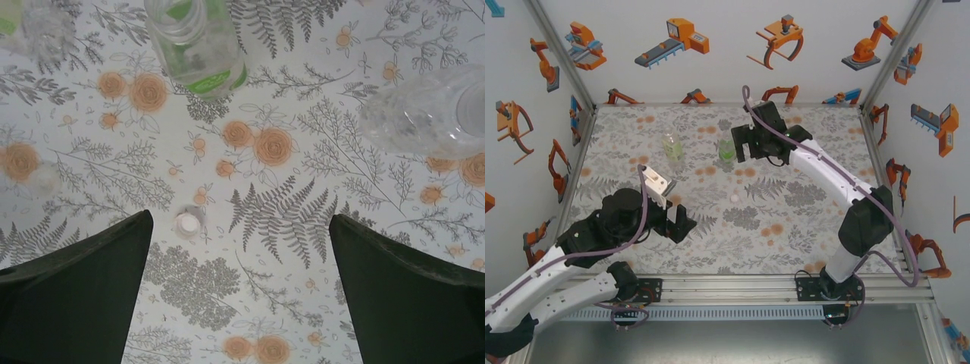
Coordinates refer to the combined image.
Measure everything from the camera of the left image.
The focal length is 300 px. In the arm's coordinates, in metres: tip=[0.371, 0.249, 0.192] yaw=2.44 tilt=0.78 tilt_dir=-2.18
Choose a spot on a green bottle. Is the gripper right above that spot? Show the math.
Green bottle: at (196, 45)
Going straight down, the gripper lands at: (257, 183)
Gap right in the picture ≈ -0.034 m
Gap up in the picture ≈ 0.101 m
Picture right, in the arm's axes = (cos(yaw), sin(yaw)) = (cos(2.44), sin(2.44)) = (-0.764, 0.645)
Picture up, in the arm's axes = (-sin(yaw), cos(yaw)) = (-0.645, -0.764)
Move = gap right × picture right + gap up × picture up = -0.034 × (-0.764, 0.645) + 0.101 × (-0.645, -0.764) = (-0.039, -0.099) m
New position = tip + move = (0.371, 0.249) + (-0.039, -0.099) = (0.332, 0.150) m
Distance to move = √((-0.039)² + (-0.099)²) = 0.106 m
Lined up (within 0.02 m)? 0.106 ≥ 0.02, so no
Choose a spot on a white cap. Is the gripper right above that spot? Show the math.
White cap: at (187, 223)
Going straight down, the gripper lands at: (257, 183)
Gap right in the picture ≈ -0.078 m
Gap up in the picture ≈ -0.047 m
Picture right, in the arm's axes = (cos(yaw), sin(yaw)) = (cos(2.44), sin(2.44)) = (-0.764, 0.645)
Picture up, in the arm's axes = (-sin(yaw), cos(yaw)) = (-0.645, -0.764)
Move = gap right × picture right + gap up × picture up = -0.078 × (-0.764, 0.645) + (-0.047) × (-0.645, -0.764) = (0.090, -0.014) m
New position = tip + move = (0.371, 0.249) + (0.090, -0.014) = (0.461, 0.235) m
Distance to move = √(0.090² + (-0.014)²) = 0.091 m
Lined up (within 0.02 m)? 0.091 ≥ 0.02, so no
